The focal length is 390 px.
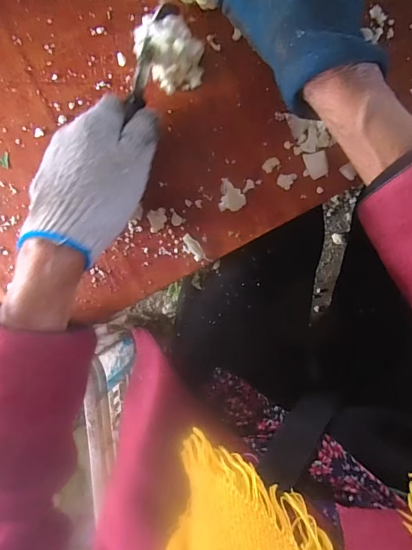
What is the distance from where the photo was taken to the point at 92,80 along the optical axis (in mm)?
338

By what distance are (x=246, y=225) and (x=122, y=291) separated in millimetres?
121

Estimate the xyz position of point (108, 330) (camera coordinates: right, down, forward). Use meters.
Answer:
(-0.153, 0.086, 0.617)

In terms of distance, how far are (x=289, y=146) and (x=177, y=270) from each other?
0.14 metres

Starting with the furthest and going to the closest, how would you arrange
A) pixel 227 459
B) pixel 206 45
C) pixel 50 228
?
pixel 206 45
pixel 50 228
pixel 227 459

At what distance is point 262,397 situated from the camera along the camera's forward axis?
0.33 meters

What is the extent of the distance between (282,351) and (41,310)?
22.3 cm

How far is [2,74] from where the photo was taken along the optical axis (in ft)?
1.14

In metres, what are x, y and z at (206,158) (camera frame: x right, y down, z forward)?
(0.001, -0.097, 0.327)

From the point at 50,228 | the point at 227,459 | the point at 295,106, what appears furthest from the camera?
the point at 295,106

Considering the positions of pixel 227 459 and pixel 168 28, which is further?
pixel 168 28

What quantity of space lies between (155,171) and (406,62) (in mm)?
212

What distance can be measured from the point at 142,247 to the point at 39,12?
22.2 centimetres

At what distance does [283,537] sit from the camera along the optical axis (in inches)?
5.70

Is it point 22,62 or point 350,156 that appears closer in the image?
point 350,156

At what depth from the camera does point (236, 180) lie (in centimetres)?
32.3

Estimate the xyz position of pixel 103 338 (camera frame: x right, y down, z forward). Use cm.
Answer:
(-14.9, 9.3, 57.4)

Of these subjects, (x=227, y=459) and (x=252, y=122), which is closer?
(x=227, y=459)

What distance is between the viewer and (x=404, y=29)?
30.0 centimetres

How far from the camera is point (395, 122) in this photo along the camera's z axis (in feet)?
0.83

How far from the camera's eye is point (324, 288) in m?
0.40

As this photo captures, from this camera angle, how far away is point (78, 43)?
33.7cm

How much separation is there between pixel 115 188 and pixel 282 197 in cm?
13.5
